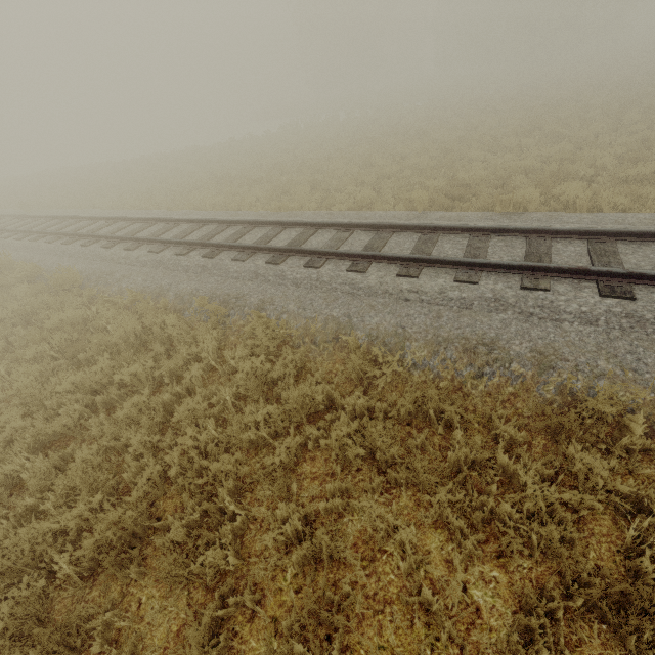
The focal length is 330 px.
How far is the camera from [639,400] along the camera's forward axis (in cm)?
395

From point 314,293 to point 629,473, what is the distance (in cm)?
537

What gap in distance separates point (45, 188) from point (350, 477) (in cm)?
3133

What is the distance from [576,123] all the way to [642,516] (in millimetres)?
17548

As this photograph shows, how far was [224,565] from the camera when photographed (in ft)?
11.5

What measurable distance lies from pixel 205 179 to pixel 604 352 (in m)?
19.7

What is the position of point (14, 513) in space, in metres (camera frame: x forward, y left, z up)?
(4.26, 4.06, -2.41)

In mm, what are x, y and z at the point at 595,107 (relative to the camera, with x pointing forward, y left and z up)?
(16531, -13509, 11081)

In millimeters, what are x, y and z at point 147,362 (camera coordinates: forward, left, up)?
(6422, 3522, -692)

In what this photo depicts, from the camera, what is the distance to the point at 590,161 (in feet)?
34.3

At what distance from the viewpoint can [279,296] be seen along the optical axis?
22.8 feet

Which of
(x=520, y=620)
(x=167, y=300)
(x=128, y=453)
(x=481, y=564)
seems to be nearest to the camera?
(x=520, y=620)

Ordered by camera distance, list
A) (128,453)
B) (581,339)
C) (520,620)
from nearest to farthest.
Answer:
(520,620) → (581,339) → (128,453)

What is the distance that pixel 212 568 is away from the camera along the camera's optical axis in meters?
3.40

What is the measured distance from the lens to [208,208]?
13.6 m

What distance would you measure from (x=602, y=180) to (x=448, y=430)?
973 cm

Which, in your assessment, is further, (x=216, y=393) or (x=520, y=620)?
(x=216, y=393)

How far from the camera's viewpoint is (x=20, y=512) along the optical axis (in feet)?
14.1

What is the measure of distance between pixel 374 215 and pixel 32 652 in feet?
32.9

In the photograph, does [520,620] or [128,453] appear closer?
[520,620]

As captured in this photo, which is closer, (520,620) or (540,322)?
(520,620)

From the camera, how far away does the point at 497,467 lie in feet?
12.7
